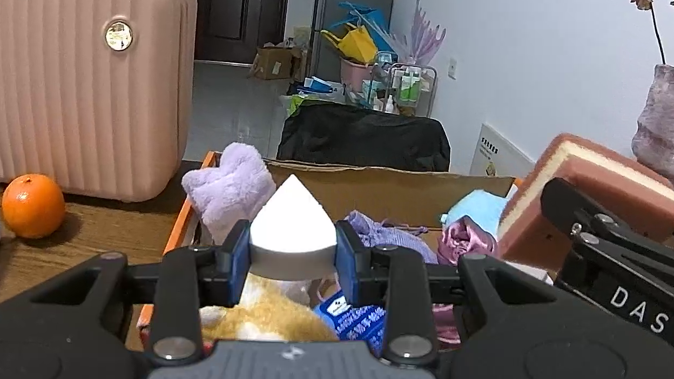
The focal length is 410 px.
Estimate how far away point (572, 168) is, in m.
0.146
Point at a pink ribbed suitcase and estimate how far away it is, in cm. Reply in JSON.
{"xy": [60, 70], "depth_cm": 32.5}
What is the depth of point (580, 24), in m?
0.886
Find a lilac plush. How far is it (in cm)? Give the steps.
Location: (229, 193)
Edges: (198, 211), (266, 167)
Size in the image = √((266 - 198)² + (211 - 167)²) = 81 px
Physical size ≈ 5.0 cm
Depth = focal length · physical size / size in the image = 410 · 5.0 / 81 = 25.3 cm
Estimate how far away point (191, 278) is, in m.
0.086
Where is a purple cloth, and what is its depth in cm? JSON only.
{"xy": [376, 231], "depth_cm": 33.1}
